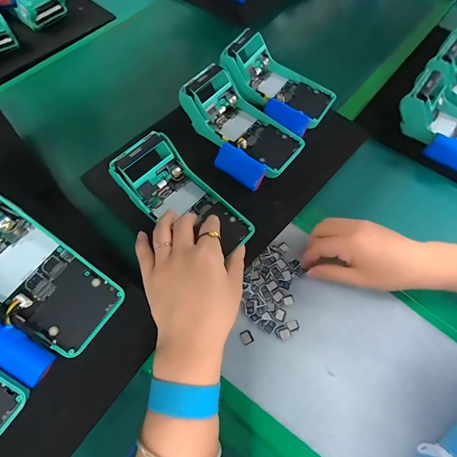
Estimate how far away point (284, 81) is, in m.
0.386
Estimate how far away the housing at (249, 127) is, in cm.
39.1
